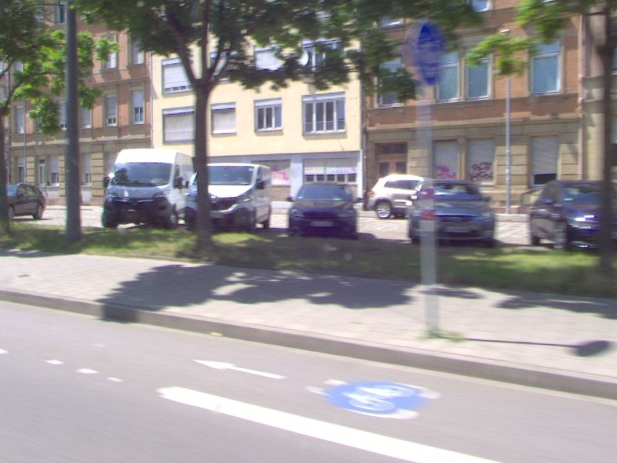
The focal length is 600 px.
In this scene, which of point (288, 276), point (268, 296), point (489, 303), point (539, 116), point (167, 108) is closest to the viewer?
point (489, 303)

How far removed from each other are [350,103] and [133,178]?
12.6 metres

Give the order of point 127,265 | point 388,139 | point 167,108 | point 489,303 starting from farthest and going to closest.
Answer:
1. point 167,108
2. point 388,139
3. point 127,265
4. point 489,303

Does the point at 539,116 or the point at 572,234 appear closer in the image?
the point at 572,234

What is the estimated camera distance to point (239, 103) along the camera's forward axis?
104ft

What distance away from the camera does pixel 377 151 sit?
28.3 m

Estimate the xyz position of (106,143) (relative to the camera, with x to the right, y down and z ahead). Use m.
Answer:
(-12.60, -5.26, 37.39)

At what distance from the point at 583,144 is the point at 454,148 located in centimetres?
524

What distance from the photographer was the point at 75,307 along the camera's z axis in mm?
8167

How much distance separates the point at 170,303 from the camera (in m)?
7.90

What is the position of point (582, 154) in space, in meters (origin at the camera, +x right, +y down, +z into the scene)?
(10.66, -2.87, 23.35)

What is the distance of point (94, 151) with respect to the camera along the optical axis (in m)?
38.0

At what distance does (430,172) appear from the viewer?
87.5 ft

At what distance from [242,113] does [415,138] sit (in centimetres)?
983

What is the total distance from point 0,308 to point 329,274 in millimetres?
4693

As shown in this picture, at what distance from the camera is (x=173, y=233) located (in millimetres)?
15818

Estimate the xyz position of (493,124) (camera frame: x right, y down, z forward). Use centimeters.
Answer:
(770, -428, 2495)

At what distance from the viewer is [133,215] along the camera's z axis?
17.3 meters

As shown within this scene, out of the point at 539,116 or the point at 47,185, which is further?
the point at 47,185

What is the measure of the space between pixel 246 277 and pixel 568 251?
5.97 m

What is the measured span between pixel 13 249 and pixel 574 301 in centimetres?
1202

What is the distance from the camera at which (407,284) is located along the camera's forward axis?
334 inches
